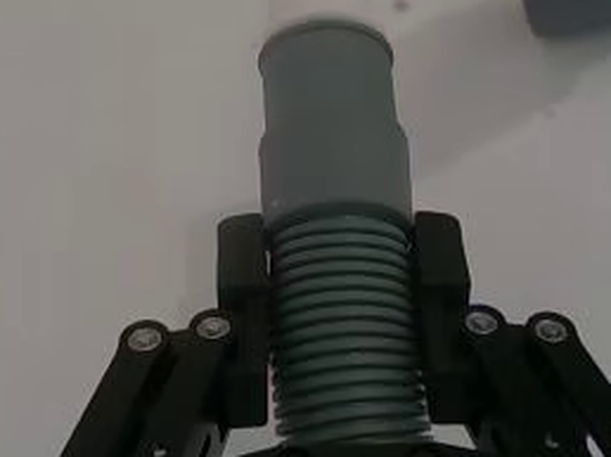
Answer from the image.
Q1. Tell me: the surface at 595,425 or the surface at 219,176, which is nearer the camera?
A1. The surface at 595,425.

Q2. Distance from camera: which is greater, the surface at 500,136 or the surface at 356,396?
A2. The surface at 500,136.

Q3. Give me the range from the camera to the surface at 451,145.
A3. About 22.2 cm.

Q4. Can you tell how far the surface at 214,65 is from the camera?
A4. About 24.9 cm.

Q5. Estimate depth: the surface at 50,384.
A5. About 20.9 cm.

